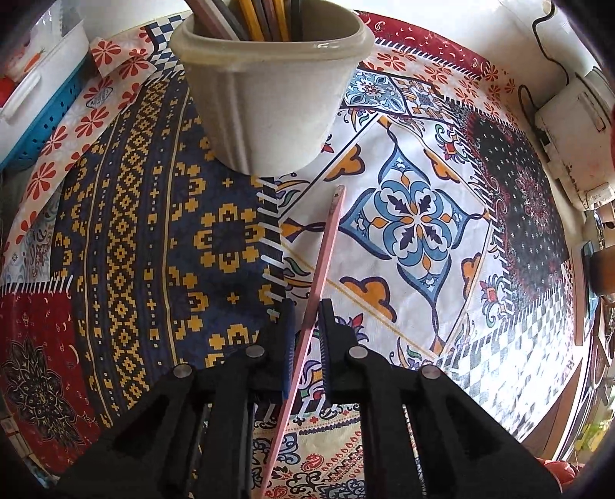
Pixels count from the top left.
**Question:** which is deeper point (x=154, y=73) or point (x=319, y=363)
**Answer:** point (x=154, y=73)

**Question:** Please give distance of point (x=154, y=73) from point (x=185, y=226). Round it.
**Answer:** about 8 inches

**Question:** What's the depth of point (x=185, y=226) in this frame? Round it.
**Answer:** about 5 inches

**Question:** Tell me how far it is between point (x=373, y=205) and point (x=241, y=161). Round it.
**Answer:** about 3 inches

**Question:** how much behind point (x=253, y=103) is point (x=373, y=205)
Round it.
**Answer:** about 3 inches

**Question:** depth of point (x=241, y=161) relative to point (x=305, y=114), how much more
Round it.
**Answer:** about 1 inch

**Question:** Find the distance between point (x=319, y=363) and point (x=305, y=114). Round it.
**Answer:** about 5 inches

